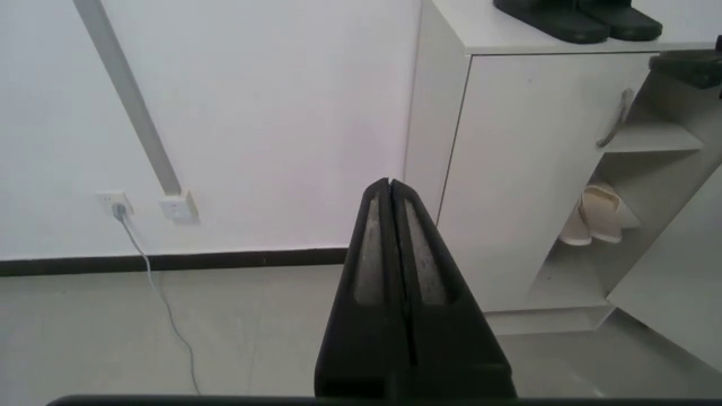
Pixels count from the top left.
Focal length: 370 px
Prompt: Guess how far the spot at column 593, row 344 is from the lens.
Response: 1081 millimetres

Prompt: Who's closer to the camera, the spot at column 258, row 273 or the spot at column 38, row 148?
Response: the spot at column 38, row 148

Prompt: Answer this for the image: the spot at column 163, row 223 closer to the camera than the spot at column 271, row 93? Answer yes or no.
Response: no

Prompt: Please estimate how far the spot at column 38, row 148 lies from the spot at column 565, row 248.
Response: 1423 millimetres

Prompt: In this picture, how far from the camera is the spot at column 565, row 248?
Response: 1094 millimetres

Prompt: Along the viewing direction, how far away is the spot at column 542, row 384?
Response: 1004 millimetres

